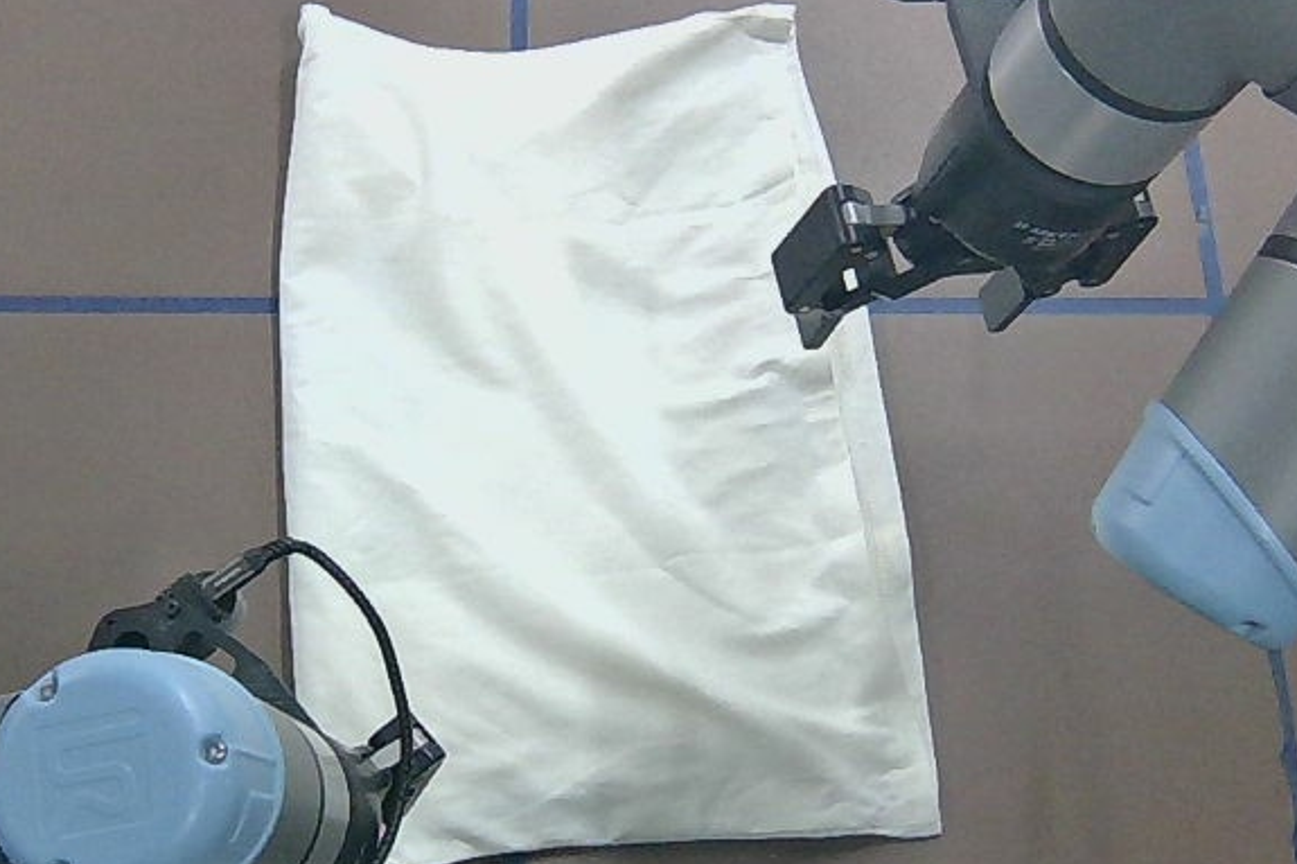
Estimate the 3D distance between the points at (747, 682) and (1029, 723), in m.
0.150
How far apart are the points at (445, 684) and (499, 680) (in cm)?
2.8
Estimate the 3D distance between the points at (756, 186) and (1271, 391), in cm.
47.6
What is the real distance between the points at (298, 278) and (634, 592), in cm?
25.9
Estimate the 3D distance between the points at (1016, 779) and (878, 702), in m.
0.079
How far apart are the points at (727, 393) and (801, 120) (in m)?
0.186
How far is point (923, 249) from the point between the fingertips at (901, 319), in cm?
9.2
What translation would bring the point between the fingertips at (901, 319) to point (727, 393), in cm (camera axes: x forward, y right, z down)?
14.6, -6.4, 2.5
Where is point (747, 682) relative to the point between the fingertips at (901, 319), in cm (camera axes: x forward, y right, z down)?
8.4, -6.0, 17.6
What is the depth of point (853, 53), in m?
0.968
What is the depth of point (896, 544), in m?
0.839
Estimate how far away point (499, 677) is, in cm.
80.2
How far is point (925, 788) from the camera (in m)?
0.798
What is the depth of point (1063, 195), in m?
0.566
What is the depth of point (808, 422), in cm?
86.4
